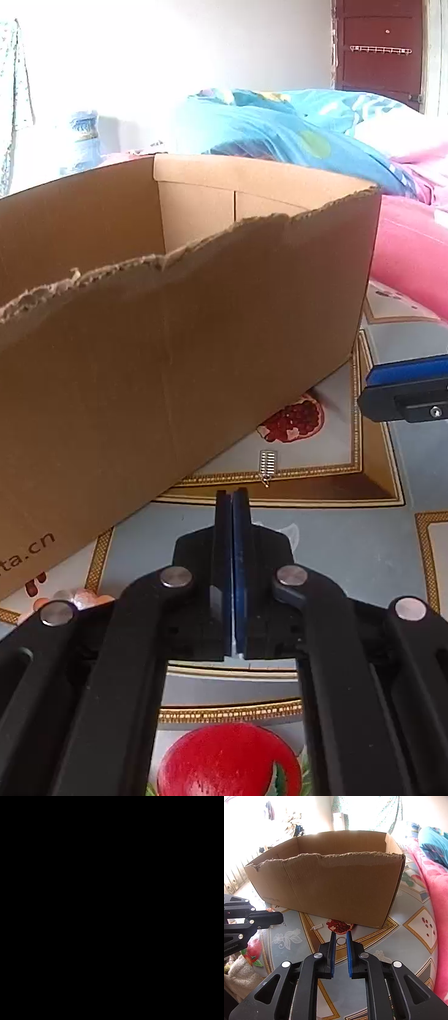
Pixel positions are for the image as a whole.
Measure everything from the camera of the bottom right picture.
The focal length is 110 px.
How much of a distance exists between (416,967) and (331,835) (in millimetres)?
349

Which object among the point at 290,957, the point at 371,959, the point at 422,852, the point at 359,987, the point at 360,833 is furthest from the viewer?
the point at 422,852

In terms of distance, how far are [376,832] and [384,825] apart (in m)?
1.843

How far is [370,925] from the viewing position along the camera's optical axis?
0.149 metres

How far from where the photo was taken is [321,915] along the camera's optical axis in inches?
6.95

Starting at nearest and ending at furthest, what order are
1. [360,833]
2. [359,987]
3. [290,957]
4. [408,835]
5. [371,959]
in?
[371,959] < [359,987] < [290,957] < [360,833] < [408,835]

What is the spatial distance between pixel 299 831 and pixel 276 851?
2.050 m

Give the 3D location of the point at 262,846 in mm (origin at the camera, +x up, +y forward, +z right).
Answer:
(1157, 1380, -1400)

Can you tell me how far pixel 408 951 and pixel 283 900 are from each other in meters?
0.224

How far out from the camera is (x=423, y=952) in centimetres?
9.7

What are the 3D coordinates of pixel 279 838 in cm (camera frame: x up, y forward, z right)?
(128.2, 143.3, -107.3)

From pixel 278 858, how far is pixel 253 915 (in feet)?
0.697

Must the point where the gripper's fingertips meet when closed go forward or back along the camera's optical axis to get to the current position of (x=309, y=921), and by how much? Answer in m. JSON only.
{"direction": "forward", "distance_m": 0.054}

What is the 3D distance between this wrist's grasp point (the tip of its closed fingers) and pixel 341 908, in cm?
4.0

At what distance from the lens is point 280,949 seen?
150 millimetres

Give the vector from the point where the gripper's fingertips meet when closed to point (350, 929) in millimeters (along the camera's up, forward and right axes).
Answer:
(4, 33, 13)

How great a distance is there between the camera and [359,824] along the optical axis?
1.506 meters

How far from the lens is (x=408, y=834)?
1125 millimetres

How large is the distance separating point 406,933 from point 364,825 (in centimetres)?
211.2

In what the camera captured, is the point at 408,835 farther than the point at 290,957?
Yes

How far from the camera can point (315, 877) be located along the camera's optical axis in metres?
0.114

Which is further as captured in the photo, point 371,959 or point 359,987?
point 359,987

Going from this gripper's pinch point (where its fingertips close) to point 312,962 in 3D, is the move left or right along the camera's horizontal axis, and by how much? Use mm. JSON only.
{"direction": "left", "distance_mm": 28}

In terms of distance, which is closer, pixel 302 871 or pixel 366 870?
pixel 366 870

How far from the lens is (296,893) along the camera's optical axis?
0.150 metres

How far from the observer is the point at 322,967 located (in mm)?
71

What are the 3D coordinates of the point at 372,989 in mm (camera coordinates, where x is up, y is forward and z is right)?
(-47, 44, 20)
